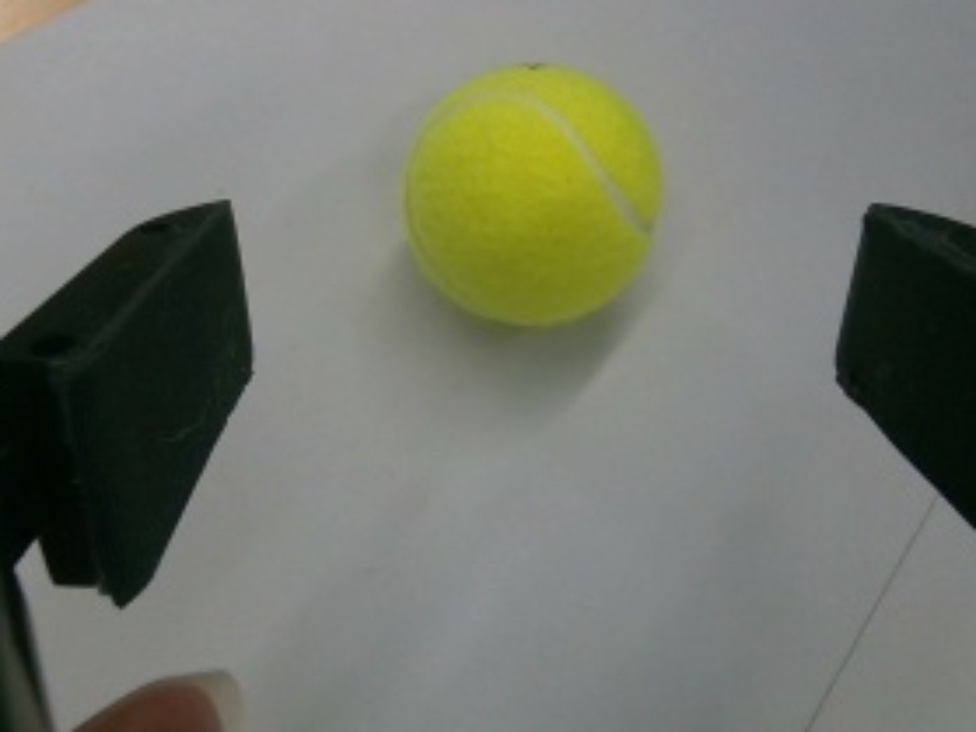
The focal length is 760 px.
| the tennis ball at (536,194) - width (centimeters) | 6 |
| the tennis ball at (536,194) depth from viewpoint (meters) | 0.17 |
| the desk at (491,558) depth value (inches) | 7 |
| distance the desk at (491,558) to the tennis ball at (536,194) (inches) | 3 |
